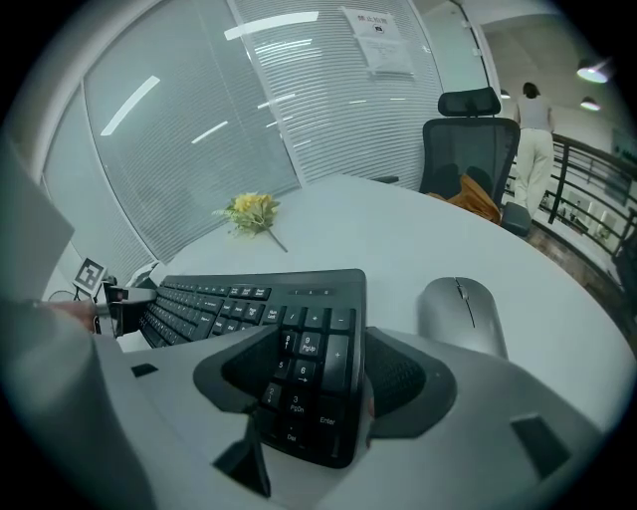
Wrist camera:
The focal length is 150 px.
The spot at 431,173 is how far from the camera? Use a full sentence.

The spot at 431,173 sits 62.5 cm from the camera.

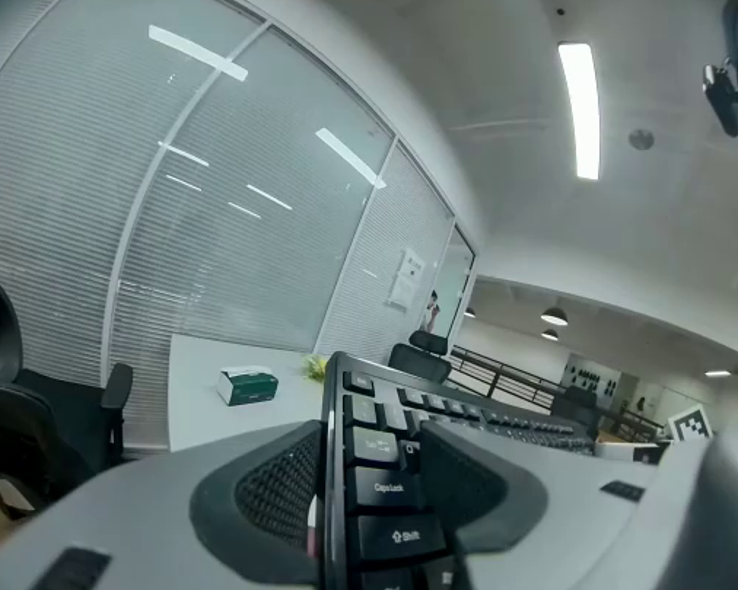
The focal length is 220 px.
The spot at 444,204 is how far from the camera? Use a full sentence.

The spot at 444,204 sits 196.3 cm from the camera.

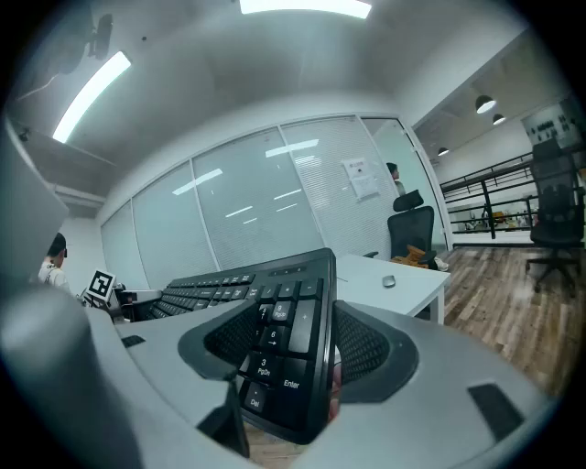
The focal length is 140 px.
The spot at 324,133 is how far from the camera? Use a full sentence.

The spot at 324,133 sits 135.6 cm from the camera.

